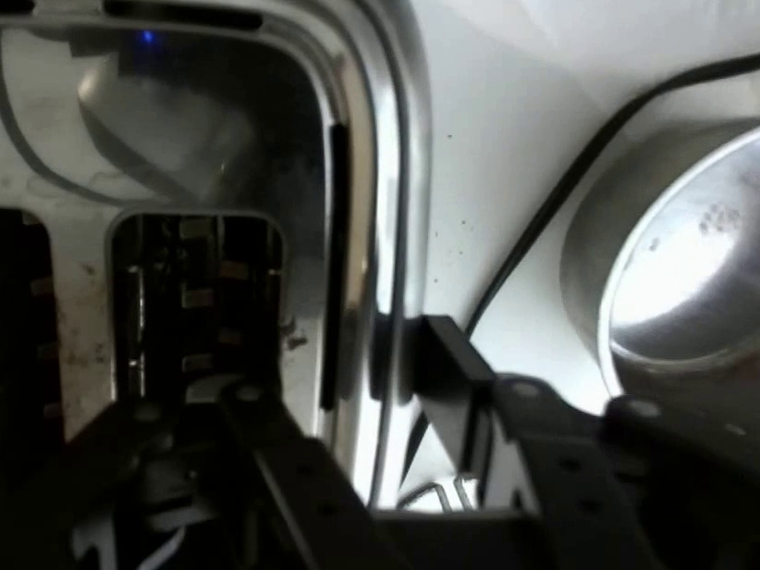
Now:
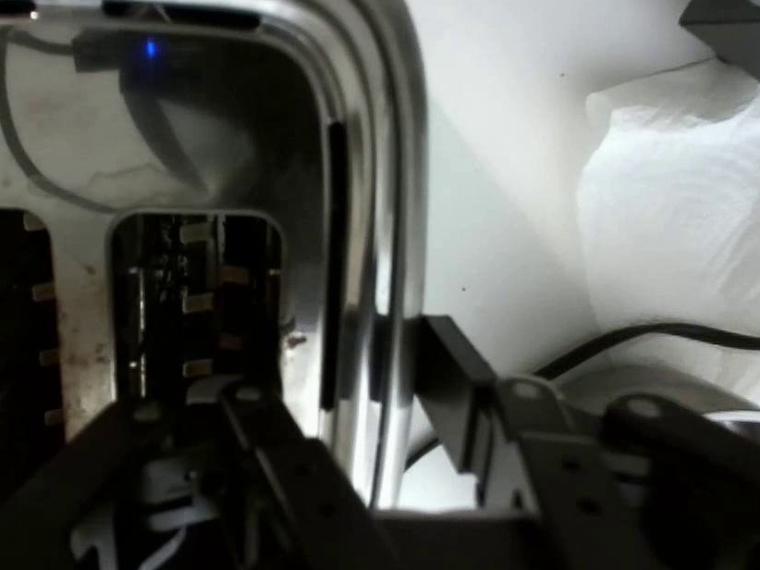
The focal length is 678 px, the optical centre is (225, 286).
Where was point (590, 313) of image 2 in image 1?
[585, 104]
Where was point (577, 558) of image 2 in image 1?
on the gripper
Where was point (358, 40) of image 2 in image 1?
moved
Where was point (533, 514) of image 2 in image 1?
on the gripper
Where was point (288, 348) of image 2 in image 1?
moved
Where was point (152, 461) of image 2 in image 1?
on the gripper
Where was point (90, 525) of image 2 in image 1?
on the gripper
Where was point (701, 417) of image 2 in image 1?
on the gripper
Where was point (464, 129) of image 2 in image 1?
out of view
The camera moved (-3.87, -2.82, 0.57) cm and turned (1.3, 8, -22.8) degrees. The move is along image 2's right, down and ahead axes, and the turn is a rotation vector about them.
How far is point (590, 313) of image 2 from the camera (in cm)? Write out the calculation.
Same point in image 1: (585, 104)
Lens distortion: small
Without the rotation = (585, 104) rotated by (-1.3, -8, 22.8) degrees = (508, 256)
Shift in x = 508 - 590 = -82 px
Pixels from centre = 508 - 225 = 283 px
Depth = (focal length × move right - pixels from centre × move ahead) / shift = (678 × (-3.87) - 283 × 0.57) / (-82) = (-2623.86 - 161.31) / (-82) = -2785.17 / (-82) = 34.0 cm
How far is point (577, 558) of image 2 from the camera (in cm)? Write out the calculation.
Same point in image 1: it moves with the camera, so can't triangulate
Estimated depth ≈ 7.6 cm
